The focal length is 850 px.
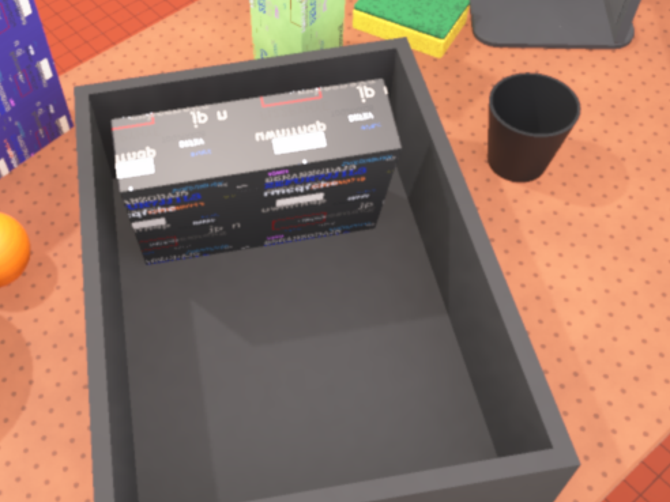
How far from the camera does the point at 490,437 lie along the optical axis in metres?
0.68

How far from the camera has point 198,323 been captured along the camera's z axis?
723 millimetres

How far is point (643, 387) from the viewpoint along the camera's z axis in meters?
0.71

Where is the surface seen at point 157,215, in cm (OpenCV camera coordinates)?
(-14.1, -2.8, 66.0)

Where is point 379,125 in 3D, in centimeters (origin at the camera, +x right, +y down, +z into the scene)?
(3.3, -9.5, 64.5)

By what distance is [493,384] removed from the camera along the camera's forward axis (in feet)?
2.12

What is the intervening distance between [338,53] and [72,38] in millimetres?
1438

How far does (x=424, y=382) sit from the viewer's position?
700mm

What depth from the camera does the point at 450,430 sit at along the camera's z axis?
678 millimetres

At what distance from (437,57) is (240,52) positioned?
0.21 meters

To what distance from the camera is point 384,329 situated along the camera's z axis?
726 mm

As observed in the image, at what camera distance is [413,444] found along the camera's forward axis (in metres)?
0.67

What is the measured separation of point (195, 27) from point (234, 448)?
1.646ft

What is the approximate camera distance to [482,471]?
1.768 feet

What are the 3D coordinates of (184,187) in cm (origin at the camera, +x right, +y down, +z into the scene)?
(-11.2, -4.8, 62.3)
